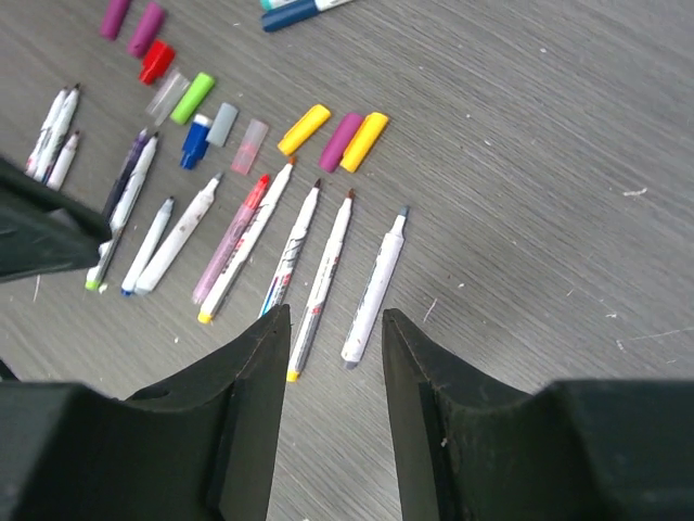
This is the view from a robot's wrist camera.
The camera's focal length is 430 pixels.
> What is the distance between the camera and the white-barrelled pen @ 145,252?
12.7 inches
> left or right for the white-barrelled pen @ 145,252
left
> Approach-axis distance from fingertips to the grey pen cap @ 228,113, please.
7.8 inches
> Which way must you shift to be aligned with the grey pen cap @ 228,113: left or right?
left
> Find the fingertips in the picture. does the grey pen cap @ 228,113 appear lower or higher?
higher
